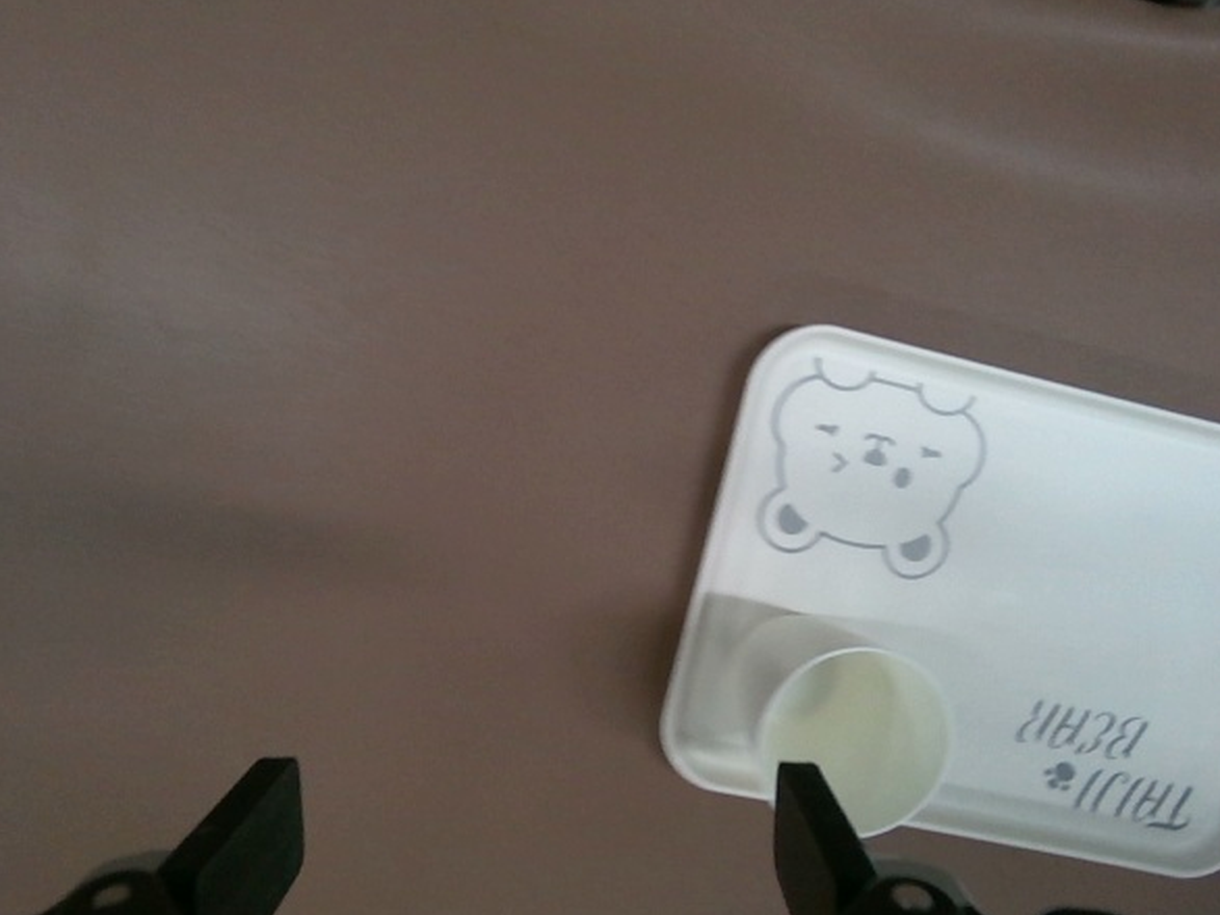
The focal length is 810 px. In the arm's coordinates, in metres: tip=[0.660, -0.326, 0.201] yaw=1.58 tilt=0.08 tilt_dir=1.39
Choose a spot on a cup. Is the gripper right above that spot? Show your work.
Cup: at (853, 737)
Spot straight below the gripper: (532, 590)
Gap right in the image ~ 0.145 m
Gap up in the image ~ -0.069 m
Image right, in the arm's axes = (cos(yaw), sin(yaw)) = (cos(1.58), sin(1.58)) = (-0.009, 1.000)
Image up, in the arm's axes = (-sin(yaw), cos(yaw)) = (-1.000, -0.009)
Move = gap right * image right + gap up * image up = 0.145 * (-0.009, 1.000) + (-0.069) * (-1.000, -0.009) = (0.068, 0.146) m
New position = tip + move = (0.660, -0.326) + (0.068, 0.146) = (0.728, -0.180) m
Distance to move = sqrt(0.068**2 + 0.146**2) = 0.161 m
Lined up (within 0.02 m)? 0.161 >= 0.02, so no
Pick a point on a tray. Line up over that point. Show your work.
Tray: at (1079, 533)
Spot straight below the gripper: (532, 590)
Gap right in the image ~ 0.261 m
Gap up in the image ~ 0.020 m
Image right, in the arm's axes = (cos(yaw), sin(yaw)) = (cos(1.58), sin(1.58)) = (-0.009, 1.000)
Image up, in the arm's axes = (-sin(yaw), cos(yaw)) = (-1.000, -0.009)
Move = gap right * image right + gap up * image up = 0.261 * (-0.009, 1.000) + 0.020 * (-1.000, -0.009) = (-0.022, 0.261) m
New position = tip + move = (0.660, -0.326) + (-0.022, 0.261) = (0.638, -0.065) m
Distance to move = sqrt((-0.022)**2 + 0.261**2) = 0.262 m
Lined up already (within 0.02 m)? 0.262 >= 0.02, so no
